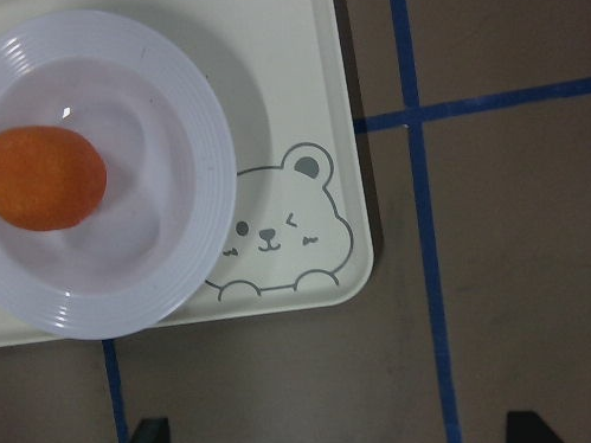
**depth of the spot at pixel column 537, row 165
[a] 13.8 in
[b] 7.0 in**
a

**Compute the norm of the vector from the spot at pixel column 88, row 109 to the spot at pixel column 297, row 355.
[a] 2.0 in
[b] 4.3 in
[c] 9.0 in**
c

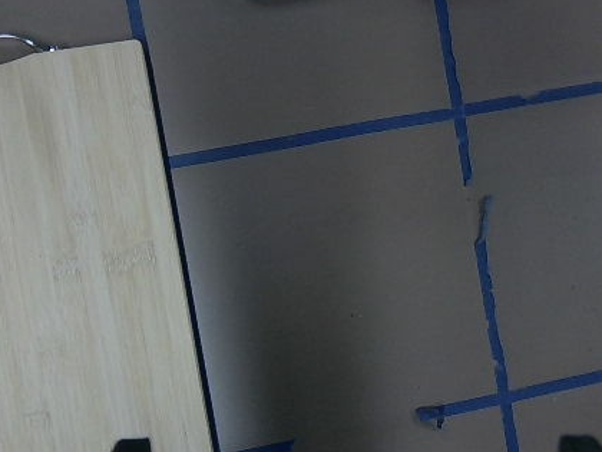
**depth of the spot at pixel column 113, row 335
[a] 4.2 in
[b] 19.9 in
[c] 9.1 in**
b

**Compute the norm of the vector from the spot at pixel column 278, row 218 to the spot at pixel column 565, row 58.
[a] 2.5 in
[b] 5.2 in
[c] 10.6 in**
c

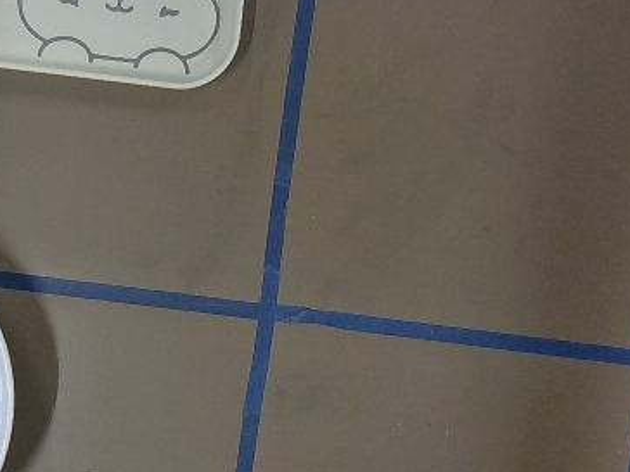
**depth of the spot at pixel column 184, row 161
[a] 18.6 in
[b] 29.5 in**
a

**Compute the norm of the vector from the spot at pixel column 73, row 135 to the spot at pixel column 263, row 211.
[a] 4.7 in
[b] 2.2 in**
a

